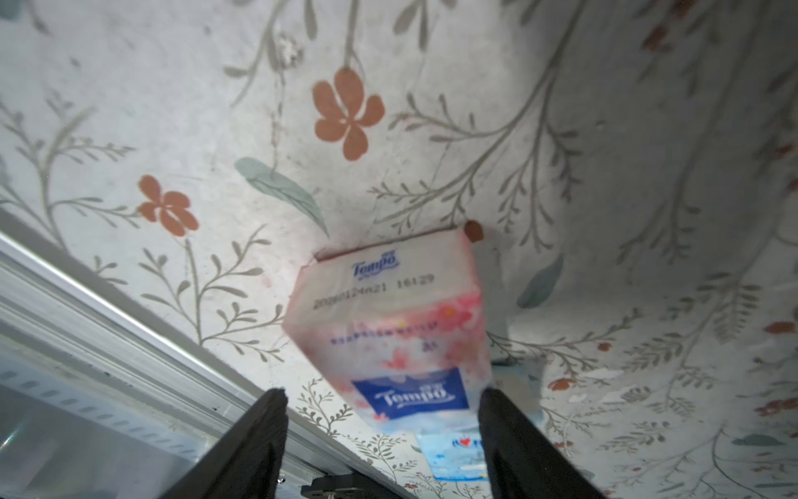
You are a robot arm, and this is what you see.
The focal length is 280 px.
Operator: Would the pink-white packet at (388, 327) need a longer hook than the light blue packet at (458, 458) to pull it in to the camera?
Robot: no
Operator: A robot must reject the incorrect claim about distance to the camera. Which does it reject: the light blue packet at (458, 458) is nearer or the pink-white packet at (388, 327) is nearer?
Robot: the light blue packet is nearer
